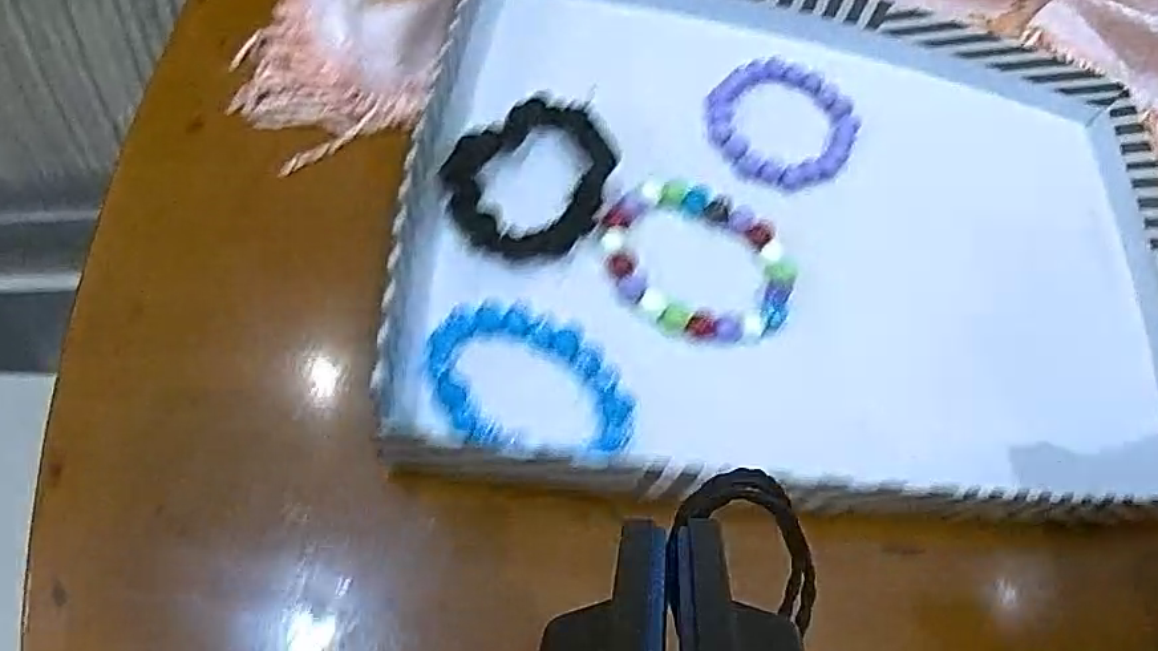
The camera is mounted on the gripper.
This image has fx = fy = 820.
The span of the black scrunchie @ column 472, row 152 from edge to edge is 63 millimetres.
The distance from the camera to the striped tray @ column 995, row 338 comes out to 318 millimetres.
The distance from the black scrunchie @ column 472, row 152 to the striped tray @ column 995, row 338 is 218 millimetres.
